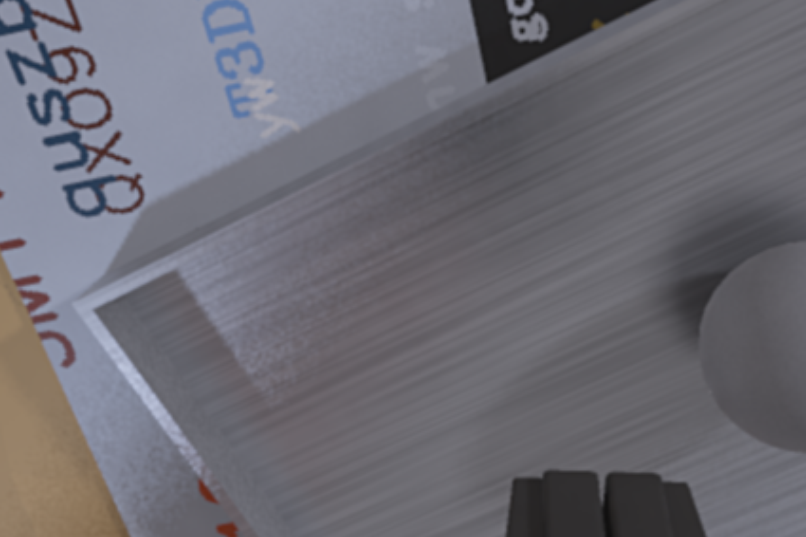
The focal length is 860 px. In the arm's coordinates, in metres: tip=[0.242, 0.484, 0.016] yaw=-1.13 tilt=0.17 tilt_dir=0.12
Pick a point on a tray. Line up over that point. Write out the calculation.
Tray: pixel (604, 272)
Where the gripper would land: (533, 241)
Gap right in the picture ≈ 0.014 m
Gap up in the picture ≈ -0.007 m
Picture right, in the arm's axes = (cos(yaw), sin(yaw)) = (cos(-1.13), sin(-1.13)) = (0.427, -0.904)
Picture up, in the arm's axes = (-sin(yaw), cos(yaw)) = (0.904, 0.427)
Move = gap right × picture right + gap up × picture up = 0.014 × (0.427, -0.904) + (-0.007) × (0.904, 0.427) = (0.000, -0.016) m
Goal = tip + move = (0.242, 0.484) + (0.000, -0.016) = (0.242, 0.468) m
Length of the move = √(0.000² + (-0.016)²) = 0.016 m
Lined up before moving (within 0.02 m)? 0.016 < 0.02, so yes
